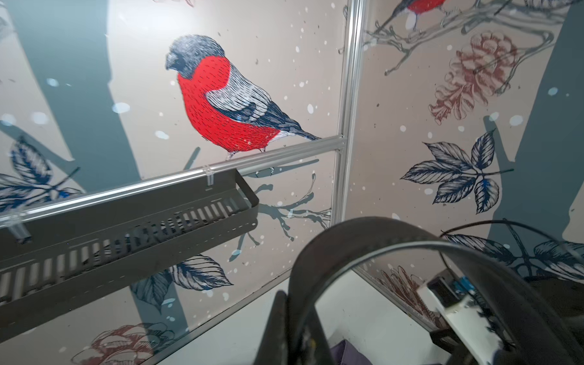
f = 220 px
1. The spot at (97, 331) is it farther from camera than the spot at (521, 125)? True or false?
true
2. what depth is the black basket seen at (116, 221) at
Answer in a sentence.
Its depth is about 39.1 centimetres.
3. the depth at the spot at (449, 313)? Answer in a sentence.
It's about 26.5 centimetres away.
